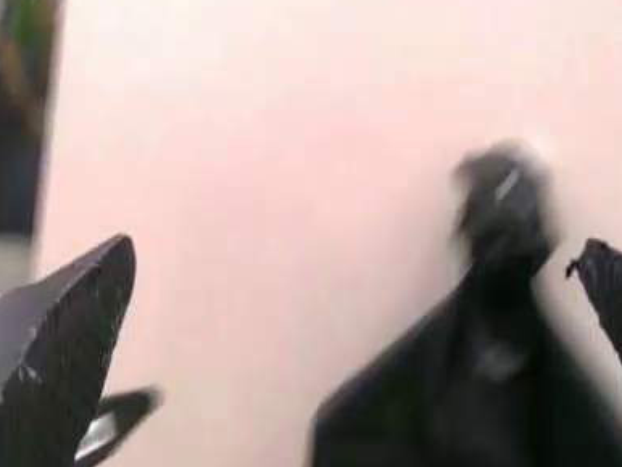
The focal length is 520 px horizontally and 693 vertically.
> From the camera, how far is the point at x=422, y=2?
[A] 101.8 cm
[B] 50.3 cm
[B]
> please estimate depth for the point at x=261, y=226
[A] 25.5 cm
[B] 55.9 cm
[B]
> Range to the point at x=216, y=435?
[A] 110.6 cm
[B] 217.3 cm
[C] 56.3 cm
[C]
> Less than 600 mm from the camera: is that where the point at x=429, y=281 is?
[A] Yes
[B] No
[A]
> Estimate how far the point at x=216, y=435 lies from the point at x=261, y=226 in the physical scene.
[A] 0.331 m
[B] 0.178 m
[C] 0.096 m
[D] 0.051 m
[B]
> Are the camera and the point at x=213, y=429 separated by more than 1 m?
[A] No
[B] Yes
[A]
